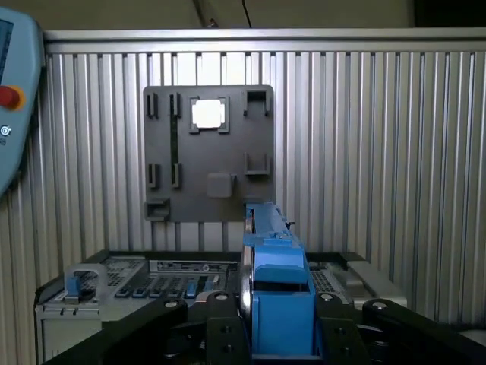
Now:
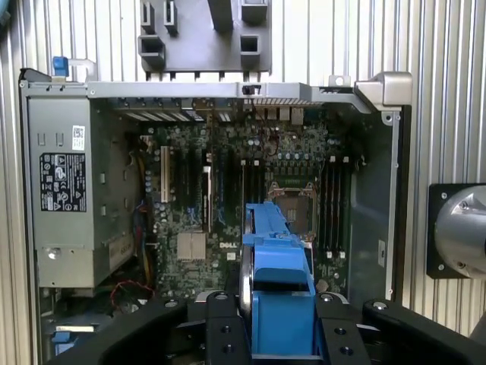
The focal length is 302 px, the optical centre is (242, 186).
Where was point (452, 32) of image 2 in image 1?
[448, 184]
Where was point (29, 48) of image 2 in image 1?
[39, 199]
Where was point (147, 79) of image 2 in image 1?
[153, 229]
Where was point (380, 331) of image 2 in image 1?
on the gripper
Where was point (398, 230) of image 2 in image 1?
out of view
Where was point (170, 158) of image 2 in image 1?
hidden
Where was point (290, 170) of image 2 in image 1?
hidden
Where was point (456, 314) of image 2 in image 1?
out of view
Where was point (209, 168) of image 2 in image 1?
hidden
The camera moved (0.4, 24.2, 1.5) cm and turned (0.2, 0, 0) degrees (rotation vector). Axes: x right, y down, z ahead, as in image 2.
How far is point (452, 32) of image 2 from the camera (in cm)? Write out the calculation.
In image 1: (448, 184)
Lens distortion: small
Corrected for the turn = (448, 184) rotated by (-0.2, 0, 0) degrees = (448, 185)
Shift in y = 185 - 32 = 153 px
Pixels from centre = 185 - 186 = -1 px
Depth = (focal length * move down - pixels from centre * move ahead) / shift = (302 * 24.2 - (-1) * 1.5) / 153 = (7308.4 - (-1.5)) / 153 = 7309.9 / 153 = 47.8 cm
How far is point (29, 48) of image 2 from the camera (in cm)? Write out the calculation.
In image 1: (39, 199)
Lens distortion: small
Corrected for the turn = (39, 199) rotated by (-0.2, 0, 0) degrees = (39, 200)
Shift in y = 200 - 48 = 152 px
Pixels from centre = 200 - 186 = 14 px
Depth = (focal length * move down - pixels from centre * move ahead) / shift = (302 * 24.2 - 14 * 1.5) / 152 = (7308.4 - 21) / 152 = 7287.4 / 152 = 47.9 cm
